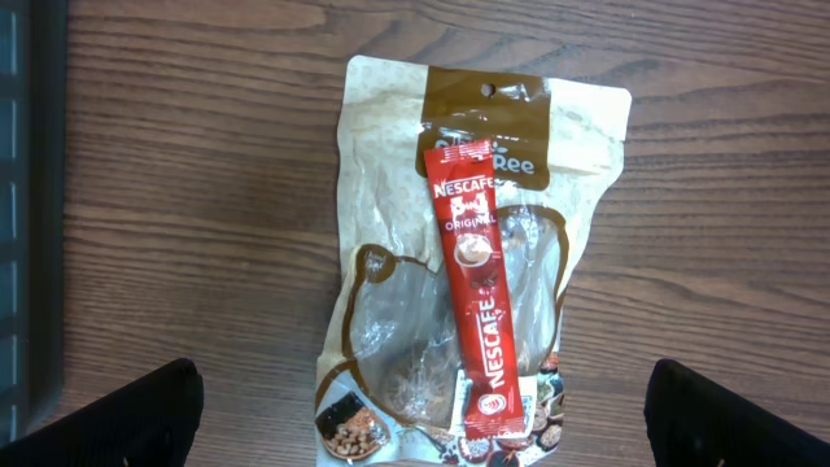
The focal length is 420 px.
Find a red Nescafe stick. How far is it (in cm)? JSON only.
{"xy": [459, 164], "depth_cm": 20.6}
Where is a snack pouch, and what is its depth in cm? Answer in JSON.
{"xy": [393, 401], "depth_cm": 23.0}
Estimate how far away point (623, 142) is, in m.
0.233
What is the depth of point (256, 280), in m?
0.245
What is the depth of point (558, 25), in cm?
22.9
